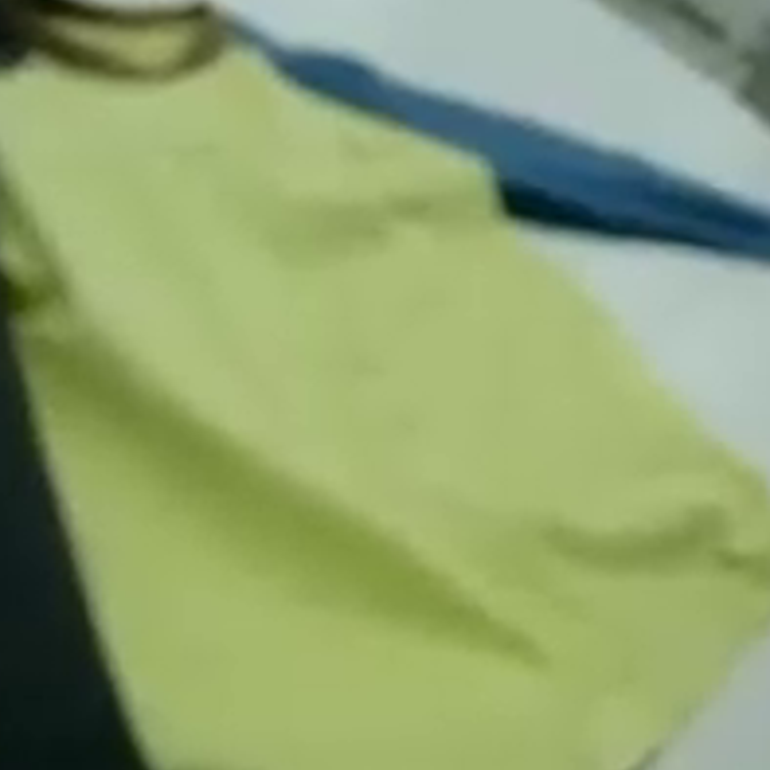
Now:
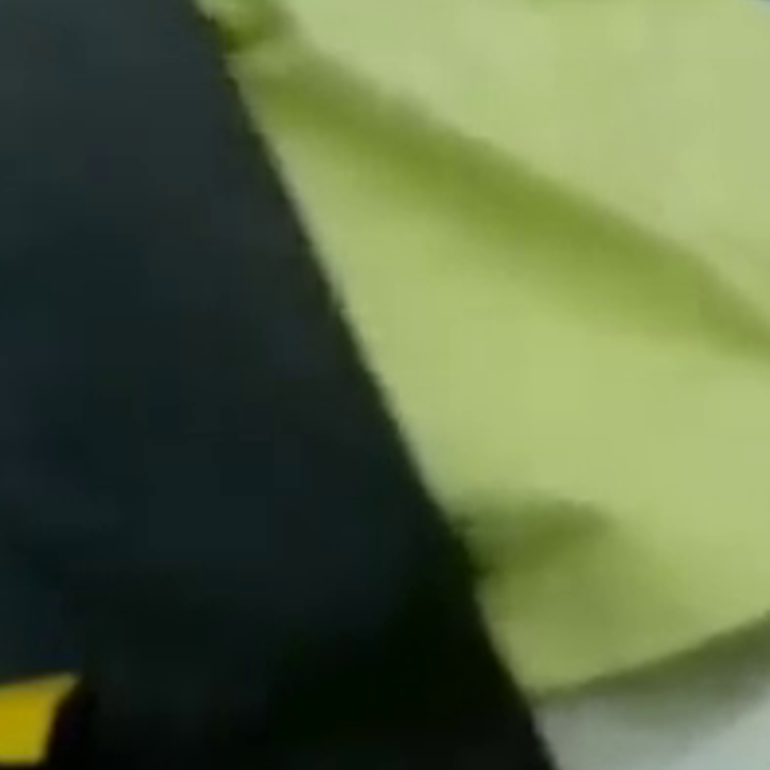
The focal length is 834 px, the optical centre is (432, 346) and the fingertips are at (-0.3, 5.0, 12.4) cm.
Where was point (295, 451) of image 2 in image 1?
[42, 716]
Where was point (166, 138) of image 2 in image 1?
out of view
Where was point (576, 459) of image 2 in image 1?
[271, 740]
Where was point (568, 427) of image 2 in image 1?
[269, 708]
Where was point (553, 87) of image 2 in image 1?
[308, 352]
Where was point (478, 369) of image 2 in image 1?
[198, 658]
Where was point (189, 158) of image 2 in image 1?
out of view
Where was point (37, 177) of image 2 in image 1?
out of view
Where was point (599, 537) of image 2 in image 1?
out of view
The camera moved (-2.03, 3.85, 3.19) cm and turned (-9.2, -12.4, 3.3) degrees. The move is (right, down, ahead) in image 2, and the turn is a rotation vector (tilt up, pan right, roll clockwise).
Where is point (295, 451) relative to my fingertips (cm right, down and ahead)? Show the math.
In image 1: (42, 716)
Lens distortion: too large to triangulate
Depth by eye: about 14.7 cm
Right of the camera = (x - centre x) * depth / focal length = (295 - 432) * 14.7 / 834 = -2.4 cm
Down from the camera = (y - centre y) * depth / focal length = (451 - 346) * 14.7 / 834 = 1.9 cm
Offset = (right, down, depth) - fingertips = (-2.4, 1.9, 14.7) - (-0.3, 5.0, 12.4) = (-2.1, -3.1, 2.3) cm
Would the fingertips close on that exact spot? no
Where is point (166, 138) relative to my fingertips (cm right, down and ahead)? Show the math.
In image 1: out of view, so can't triangulate
Depth by eye: about 19.1 cm
Right of the camera: about -6.5 cm
Down from the camera: about -5.0 cm
Offset = (right, down, depth) - fingertips = (-6.5, -5.0, 19.1) - (-0.3, 5.0, 12.4) = (-6.2, -10.0, 6.7) cm
Would the fingertips close on that exact spot? no
